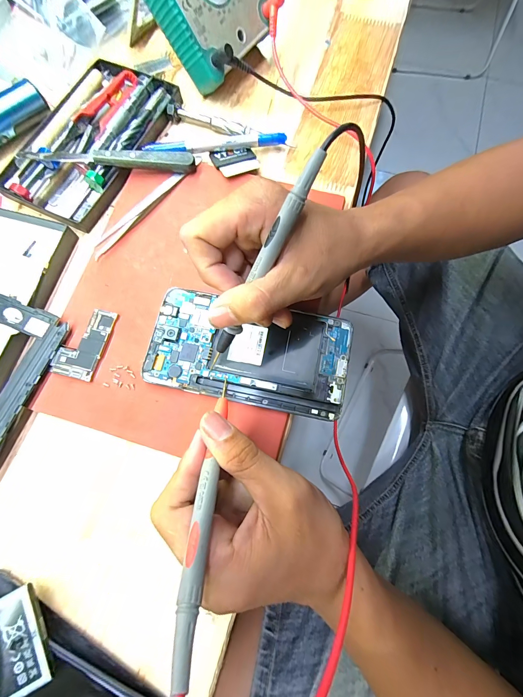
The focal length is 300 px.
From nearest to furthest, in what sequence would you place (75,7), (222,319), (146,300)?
(222,319) → (146,300) → (75,7)

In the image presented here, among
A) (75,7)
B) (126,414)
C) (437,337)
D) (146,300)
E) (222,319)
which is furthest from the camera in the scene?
(437,337)

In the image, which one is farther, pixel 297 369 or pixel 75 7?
pixel 75 7

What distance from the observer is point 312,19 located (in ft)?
1.136

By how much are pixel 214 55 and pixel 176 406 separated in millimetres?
312

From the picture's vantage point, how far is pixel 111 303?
0.787ft

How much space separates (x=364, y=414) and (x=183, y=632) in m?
0.922

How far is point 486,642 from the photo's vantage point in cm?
28.5

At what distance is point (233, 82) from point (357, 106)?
0.129 m

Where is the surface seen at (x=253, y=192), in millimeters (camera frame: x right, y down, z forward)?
(-4, -82, 156)

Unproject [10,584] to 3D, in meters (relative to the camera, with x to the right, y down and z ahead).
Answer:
(-0.164, 0.155, 0.195)

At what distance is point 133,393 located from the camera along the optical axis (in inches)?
8.71

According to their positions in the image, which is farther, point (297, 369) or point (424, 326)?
point (424, 326)

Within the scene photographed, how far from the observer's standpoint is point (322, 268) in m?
0.172

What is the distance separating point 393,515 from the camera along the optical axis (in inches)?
14.00

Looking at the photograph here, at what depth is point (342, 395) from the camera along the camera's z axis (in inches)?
8.50

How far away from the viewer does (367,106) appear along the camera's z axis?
30.0 cm

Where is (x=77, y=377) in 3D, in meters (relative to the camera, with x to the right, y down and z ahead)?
(-0.138, 0.022, 0.222)

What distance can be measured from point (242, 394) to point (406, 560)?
282mm

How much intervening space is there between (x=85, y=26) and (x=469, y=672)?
24.50 inches

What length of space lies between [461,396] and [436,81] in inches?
62.88

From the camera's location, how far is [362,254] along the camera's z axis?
196 millimetres

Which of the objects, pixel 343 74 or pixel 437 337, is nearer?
pixel 343 74
